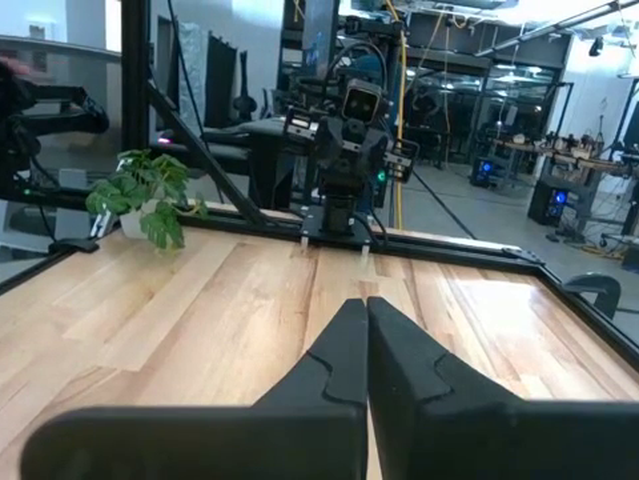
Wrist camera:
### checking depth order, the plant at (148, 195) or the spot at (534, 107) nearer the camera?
the plant at (148, 195)

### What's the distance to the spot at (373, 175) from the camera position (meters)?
0.59 metres

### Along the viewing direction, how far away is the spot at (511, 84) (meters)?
5.76 metres

